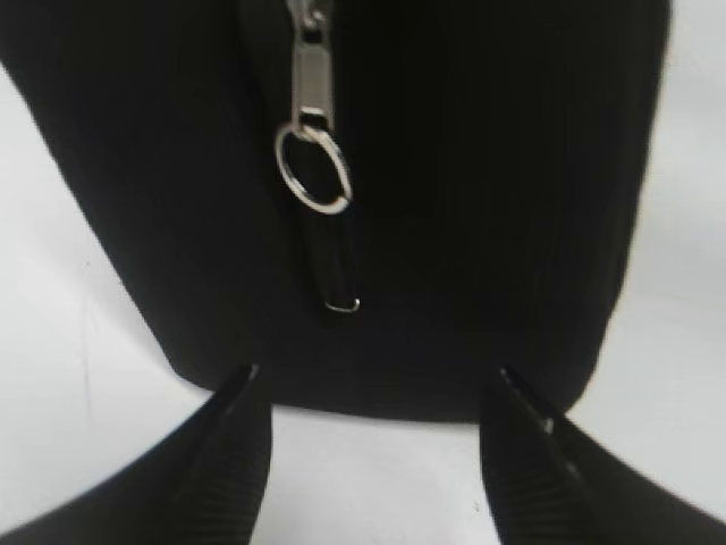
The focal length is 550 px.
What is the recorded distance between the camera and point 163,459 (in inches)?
3.18

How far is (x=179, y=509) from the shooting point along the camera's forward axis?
0.068 m

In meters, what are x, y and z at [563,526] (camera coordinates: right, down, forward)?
(0.026, 0.036, 0.075)

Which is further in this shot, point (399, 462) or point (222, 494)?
point (399, 462)

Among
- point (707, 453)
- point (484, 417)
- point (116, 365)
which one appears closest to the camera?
point (484, 417)

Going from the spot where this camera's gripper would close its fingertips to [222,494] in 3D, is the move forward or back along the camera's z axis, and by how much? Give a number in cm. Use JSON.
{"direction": "back", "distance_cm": 3.4}

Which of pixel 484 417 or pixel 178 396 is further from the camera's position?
pixel 178 396

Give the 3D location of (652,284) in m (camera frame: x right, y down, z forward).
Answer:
(0.110, 0.011, 0.216)

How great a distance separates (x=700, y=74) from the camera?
0.864ft

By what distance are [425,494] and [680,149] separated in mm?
181

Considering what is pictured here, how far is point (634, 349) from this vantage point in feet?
0.671

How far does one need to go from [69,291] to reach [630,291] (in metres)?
0.240

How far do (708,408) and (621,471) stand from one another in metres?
0.140

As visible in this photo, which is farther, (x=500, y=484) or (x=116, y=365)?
(x=116, y=365)

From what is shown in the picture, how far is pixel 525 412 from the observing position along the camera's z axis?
96 millimetres

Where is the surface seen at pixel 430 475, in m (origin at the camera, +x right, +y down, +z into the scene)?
(0.022, 0.075, 0.192)

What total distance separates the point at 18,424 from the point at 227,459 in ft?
0.587

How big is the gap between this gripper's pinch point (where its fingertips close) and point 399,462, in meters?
0.085

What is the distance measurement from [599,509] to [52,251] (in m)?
0.269

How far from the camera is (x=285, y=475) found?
0.647ft

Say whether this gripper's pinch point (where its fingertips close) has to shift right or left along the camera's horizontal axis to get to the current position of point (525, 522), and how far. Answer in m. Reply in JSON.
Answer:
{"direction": "right", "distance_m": 0.024}

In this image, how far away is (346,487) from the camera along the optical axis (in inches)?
7.56

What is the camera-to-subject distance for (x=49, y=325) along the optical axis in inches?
9.70

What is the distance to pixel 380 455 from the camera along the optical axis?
197 mm

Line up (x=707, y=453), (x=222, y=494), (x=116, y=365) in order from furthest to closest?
(x=116, y=365) → (x=707, y=453) → (x=222, y=494)

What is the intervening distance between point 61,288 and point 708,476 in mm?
266

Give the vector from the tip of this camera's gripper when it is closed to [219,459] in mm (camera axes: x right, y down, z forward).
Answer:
(-24, -2, -36)
